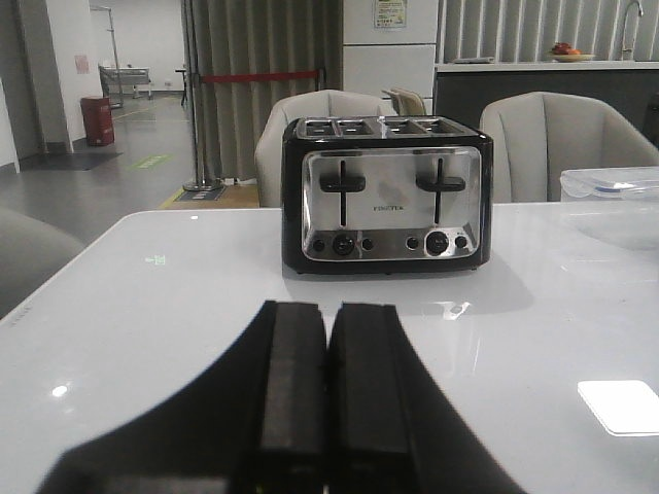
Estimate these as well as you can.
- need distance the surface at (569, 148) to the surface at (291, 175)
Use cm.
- 108.0 centimeters
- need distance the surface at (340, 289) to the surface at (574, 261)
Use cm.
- 32.0 centimeters
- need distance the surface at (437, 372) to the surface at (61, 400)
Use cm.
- 31.5 centimeters
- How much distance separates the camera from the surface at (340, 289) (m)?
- 0.603 meters
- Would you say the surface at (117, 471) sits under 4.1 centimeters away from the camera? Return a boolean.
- false
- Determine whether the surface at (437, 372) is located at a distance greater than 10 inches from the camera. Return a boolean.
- true
